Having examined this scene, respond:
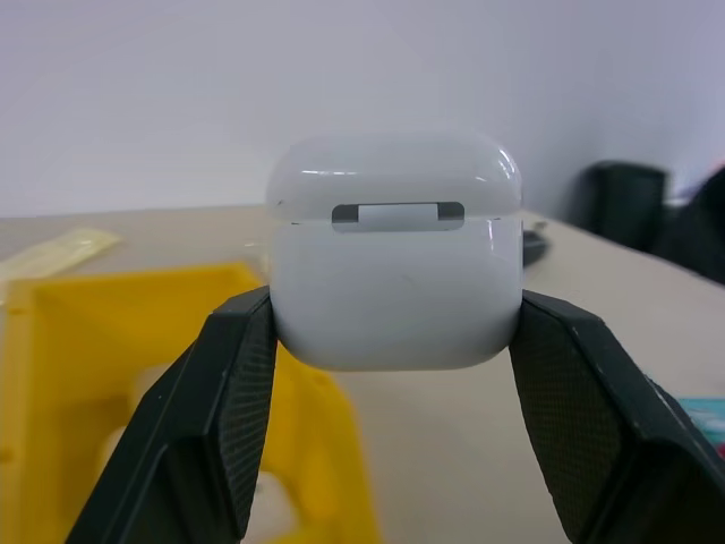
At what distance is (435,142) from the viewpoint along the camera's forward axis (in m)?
0.084

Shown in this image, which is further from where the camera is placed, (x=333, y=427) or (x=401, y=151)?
(x=333, y=427)

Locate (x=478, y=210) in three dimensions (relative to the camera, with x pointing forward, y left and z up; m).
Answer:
(0.084, -0.022, 0.012)

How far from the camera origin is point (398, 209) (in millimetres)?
85

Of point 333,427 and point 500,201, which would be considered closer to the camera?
point 500,201

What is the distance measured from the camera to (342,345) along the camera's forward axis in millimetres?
88

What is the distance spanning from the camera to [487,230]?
0.279 feet

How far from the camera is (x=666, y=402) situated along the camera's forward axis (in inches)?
2.33

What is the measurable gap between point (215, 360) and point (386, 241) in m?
0.037

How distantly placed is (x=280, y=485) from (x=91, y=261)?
0.365 metres

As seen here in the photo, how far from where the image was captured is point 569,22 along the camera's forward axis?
2.661ft

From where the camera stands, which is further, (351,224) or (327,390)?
(327,390)

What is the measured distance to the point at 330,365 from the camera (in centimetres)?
9.0

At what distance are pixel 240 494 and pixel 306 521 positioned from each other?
4.97 inches

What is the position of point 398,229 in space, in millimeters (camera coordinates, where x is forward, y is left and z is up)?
(85, -7, 8)

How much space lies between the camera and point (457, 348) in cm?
8.6

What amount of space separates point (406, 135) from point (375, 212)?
0.016 m

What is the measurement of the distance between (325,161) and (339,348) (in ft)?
0.119

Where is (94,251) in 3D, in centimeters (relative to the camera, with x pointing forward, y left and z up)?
(45.1, 27.0, 2.3)

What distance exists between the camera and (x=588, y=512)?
64 millimetres
